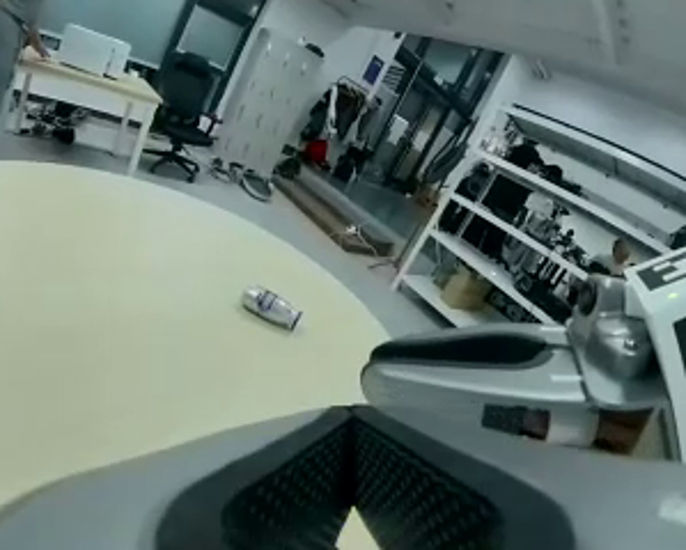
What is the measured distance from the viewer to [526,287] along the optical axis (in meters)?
2.45

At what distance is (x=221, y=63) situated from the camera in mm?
4165

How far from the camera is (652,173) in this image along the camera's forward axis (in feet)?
5.69

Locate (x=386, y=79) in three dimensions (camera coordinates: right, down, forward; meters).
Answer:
(0.745, -3.325, 5.322)

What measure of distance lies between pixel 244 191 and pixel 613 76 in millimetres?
3748

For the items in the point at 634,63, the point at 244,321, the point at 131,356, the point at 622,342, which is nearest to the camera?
the point at 622,342

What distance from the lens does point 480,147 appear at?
2.57 m

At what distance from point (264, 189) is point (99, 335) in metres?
3.58

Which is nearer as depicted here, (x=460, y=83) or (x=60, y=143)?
(x=60, y=143)

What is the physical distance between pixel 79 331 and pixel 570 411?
466mm

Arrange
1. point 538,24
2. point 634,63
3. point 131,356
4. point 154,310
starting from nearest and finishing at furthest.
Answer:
point 131,356 < point 154,310 < point 634,63 < point 538,24

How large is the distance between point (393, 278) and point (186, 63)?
2.90 meters

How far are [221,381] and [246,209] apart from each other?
294.8 cm

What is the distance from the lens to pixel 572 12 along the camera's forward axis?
2.04 m

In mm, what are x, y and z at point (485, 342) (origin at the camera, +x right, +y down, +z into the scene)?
(75, 37, 176)

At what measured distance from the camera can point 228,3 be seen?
3713 millimetres

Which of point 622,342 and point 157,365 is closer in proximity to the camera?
point 622,342

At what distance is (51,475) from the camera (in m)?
0.22

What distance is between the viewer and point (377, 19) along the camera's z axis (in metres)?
4.02

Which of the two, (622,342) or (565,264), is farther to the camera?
(565,264)

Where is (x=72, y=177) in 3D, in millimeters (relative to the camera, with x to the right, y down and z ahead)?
(-588, -201, 623)

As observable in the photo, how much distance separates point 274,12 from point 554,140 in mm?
3917

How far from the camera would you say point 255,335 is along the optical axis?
522mm
